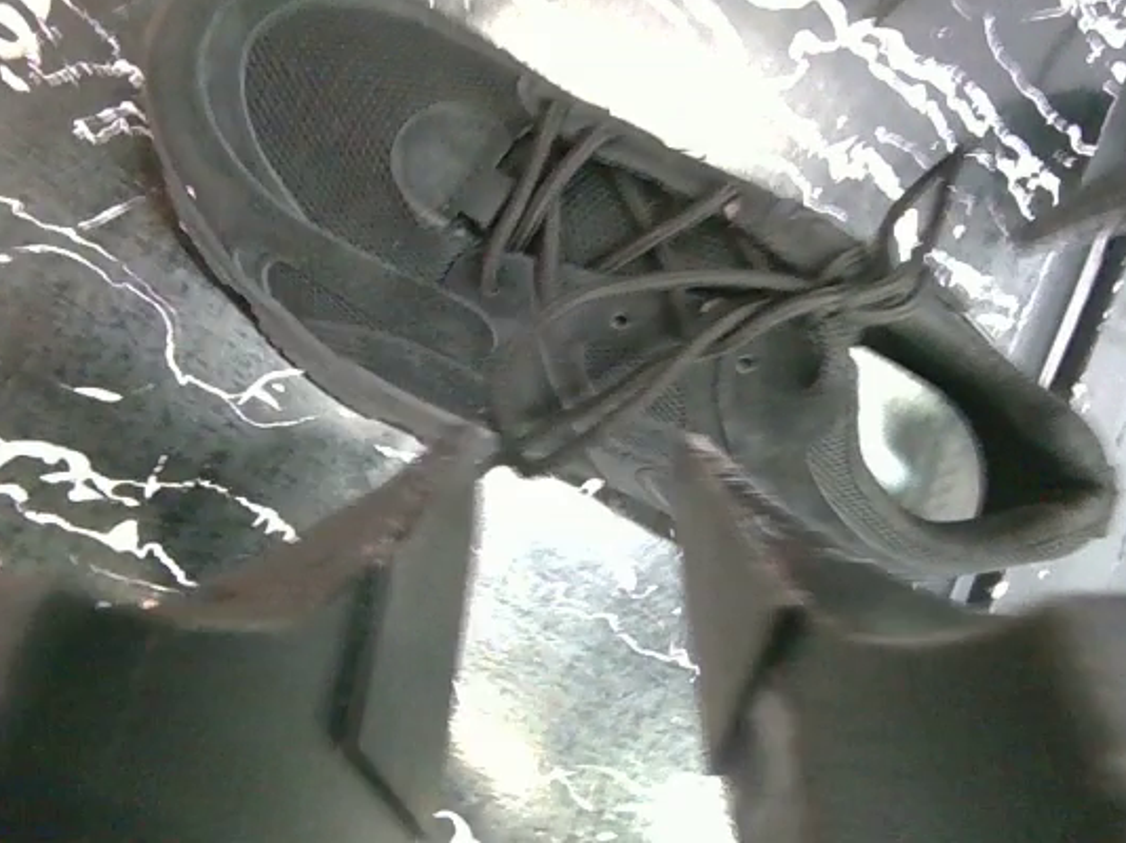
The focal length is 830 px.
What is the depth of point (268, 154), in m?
0.184
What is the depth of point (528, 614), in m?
0.268
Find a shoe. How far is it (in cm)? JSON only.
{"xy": [464, 247], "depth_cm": 18.8}
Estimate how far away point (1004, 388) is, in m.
0.225
